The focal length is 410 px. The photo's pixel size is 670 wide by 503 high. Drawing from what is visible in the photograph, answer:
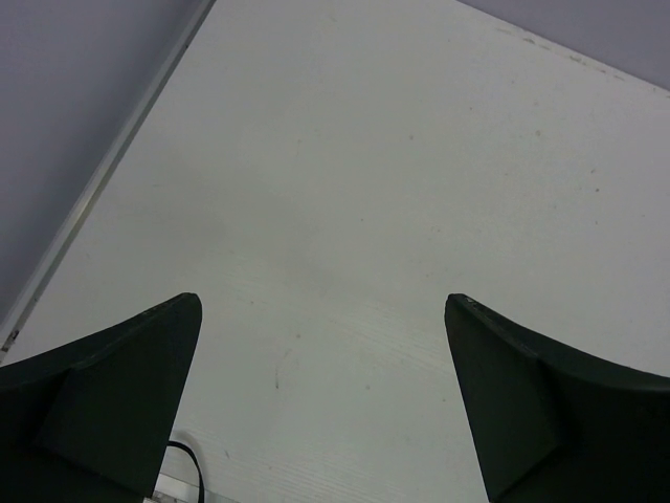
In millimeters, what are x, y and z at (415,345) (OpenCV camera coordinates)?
(86, 98, 456)

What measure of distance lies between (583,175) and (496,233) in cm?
15.9

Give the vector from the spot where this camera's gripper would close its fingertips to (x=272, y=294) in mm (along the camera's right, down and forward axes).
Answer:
(-66, 25, 301)

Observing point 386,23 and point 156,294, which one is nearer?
point 156,294

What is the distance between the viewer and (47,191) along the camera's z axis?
0.437 m

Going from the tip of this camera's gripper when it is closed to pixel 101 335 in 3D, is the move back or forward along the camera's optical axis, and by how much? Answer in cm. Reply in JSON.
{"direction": "back", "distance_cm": 4.8}

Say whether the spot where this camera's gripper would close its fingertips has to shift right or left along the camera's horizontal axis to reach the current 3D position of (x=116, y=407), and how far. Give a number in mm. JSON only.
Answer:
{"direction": "left", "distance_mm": 45}

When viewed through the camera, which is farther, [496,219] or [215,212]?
[496,219]

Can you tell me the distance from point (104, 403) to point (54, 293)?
1.353 feet

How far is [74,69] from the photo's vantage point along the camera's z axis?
1.340ft

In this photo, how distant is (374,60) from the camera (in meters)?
0.546

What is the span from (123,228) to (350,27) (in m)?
0.394

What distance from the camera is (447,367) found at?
454 mm

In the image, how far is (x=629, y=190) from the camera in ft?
1.791

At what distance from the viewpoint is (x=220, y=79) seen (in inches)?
20.06

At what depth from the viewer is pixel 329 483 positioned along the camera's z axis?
16.10 inches

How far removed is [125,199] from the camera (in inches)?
17.96

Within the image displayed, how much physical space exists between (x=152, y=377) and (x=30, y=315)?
0.402 meters

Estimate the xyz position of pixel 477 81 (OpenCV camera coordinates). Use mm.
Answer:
(193, -242, 559)

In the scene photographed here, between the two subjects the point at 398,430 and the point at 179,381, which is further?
the point at 398,430

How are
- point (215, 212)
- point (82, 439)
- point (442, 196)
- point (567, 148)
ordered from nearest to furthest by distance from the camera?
point (82, 439), point (215, 212), point (442, 196), point (567, 148)

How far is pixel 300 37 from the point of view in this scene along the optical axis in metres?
0.540

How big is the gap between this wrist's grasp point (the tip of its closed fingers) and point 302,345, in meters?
0.303

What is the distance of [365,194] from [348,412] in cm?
24.8

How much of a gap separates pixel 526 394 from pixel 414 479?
0.390 meters

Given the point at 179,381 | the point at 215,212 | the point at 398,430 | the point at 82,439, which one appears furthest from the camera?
the point at 215,212

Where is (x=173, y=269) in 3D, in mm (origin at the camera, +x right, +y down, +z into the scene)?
(-179, 14, 443)
